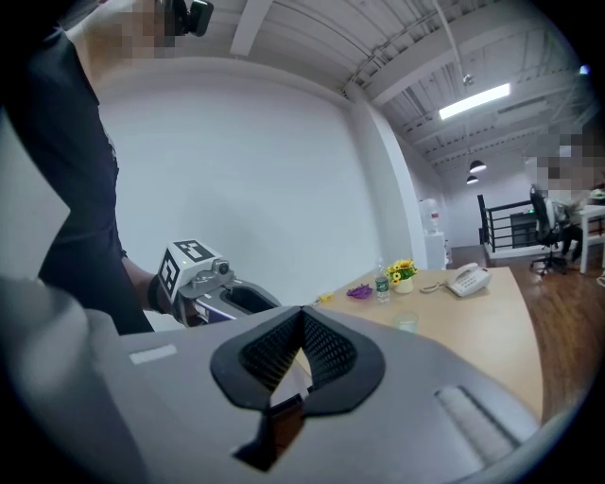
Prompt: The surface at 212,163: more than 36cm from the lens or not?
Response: Yes.

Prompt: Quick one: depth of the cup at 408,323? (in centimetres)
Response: Approx. 33.5cm.

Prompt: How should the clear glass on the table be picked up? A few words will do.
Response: Gently, without squeezing too hard

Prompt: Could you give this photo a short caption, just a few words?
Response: Gripper's view of an office table

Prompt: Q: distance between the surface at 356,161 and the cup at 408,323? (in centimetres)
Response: Approx. 139.6cm.

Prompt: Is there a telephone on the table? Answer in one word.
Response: Yes

